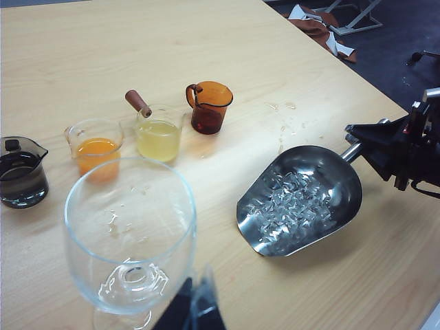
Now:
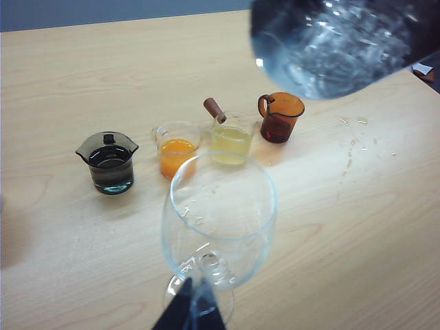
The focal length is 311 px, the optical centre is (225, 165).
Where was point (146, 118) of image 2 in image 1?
[59, 116]
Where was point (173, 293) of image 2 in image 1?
[103, 309]
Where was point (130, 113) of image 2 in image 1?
[40, 111]
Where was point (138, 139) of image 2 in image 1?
[51, 141]
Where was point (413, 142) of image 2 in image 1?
[338, 124]
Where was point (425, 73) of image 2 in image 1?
[348, 54]
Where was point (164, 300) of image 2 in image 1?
[93, 321]
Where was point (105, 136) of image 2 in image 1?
[7, 142]
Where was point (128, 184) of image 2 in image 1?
[41, 194]
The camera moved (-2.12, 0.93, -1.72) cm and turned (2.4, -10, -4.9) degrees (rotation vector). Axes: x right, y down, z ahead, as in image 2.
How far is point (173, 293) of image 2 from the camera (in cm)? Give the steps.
Match in image 1: (103, 309)
Lens distortion: small
With the camera's turn undone = (103, 309) rotated by (-2.4, 10, 4.9) degrees = (149, 308)
Parallax in x = 149 − 173 = -24 px
Pixels from centre = 149 − 225 = -76 px
Depth = (focal length × move right − pixels from centre × move ahead) ÷ parallax = (311 × (-2.12) − (-76) × (-1.72)) ÷ (-24) = (-659.32 − 130.72) ÷ (-24) = -790.04 ÷ (-24) = 32.9 cm
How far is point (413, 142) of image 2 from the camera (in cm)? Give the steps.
Match in image 1: (338, 124)
Lens distortion: small
With the camera's turn undone = (338, 124) rotated by (-2.4, 10, 4.9) degrees = (407, 147)
Parallax in x = 407 − 413 = -6 px, too small to triangulate
Depth by eye ≈ 55.8 cm
